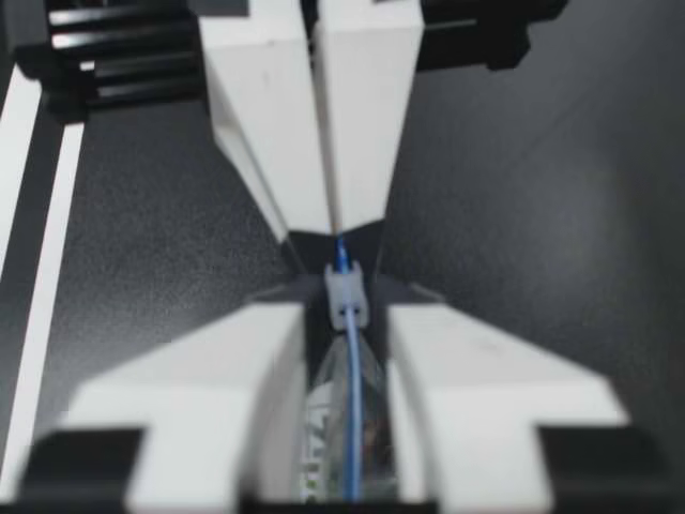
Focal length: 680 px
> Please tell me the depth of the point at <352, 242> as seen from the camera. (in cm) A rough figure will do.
17 centimeters
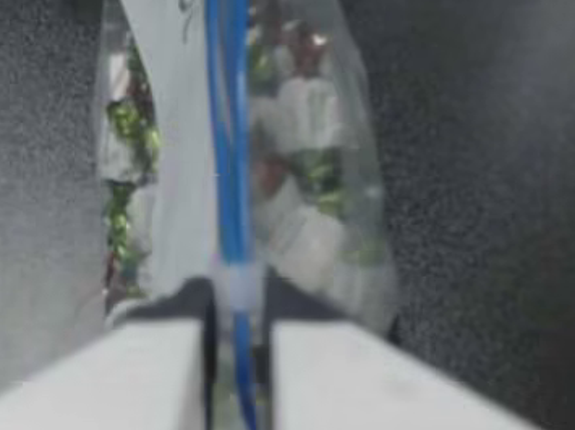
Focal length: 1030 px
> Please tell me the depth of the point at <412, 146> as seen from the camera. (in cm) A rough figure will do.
33 centimeters
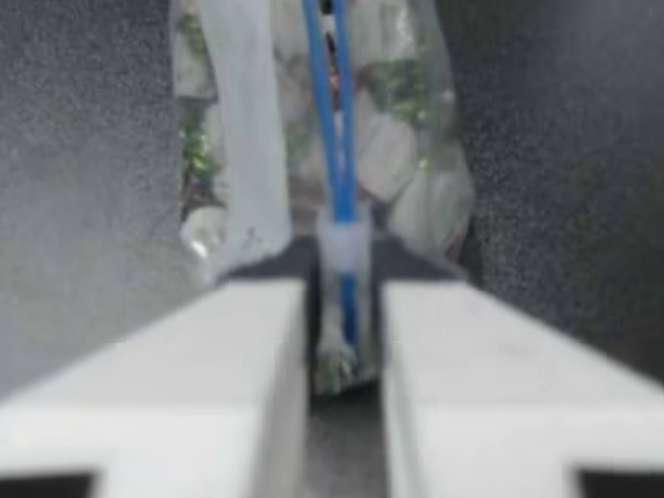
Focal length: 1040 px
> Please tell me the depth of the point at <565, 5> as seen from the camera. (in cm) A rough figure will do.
33 centimeters
